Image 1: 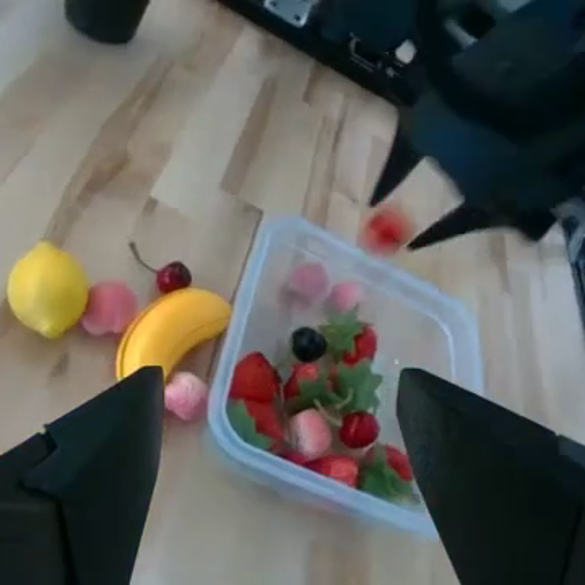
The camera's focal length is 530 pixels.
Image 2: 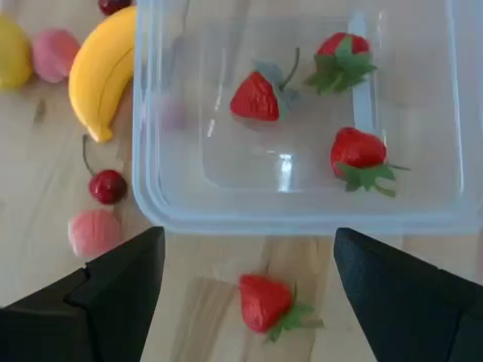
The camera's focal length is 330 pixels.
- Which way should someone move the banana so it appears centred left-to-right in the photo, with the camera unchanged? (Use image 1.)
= right
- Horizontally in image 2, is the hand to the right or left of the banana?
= right
